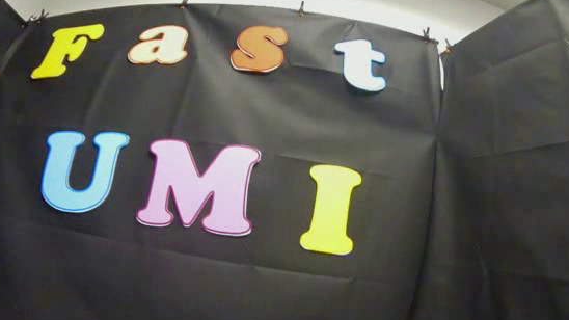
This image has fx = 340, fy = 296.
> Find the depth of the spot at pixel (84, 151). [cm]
102.9 cm
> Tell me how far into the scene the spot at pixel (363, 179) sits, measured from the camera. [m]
1.067 m
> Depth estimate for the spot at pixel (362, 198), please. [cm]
104.6 cm
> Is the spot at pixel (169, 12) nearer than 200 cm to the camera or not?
Yes
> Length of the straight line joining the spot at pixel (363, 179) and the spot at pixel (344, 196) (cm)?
9.7 cm
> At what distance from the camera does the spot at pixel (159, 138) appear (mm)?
1062 mm
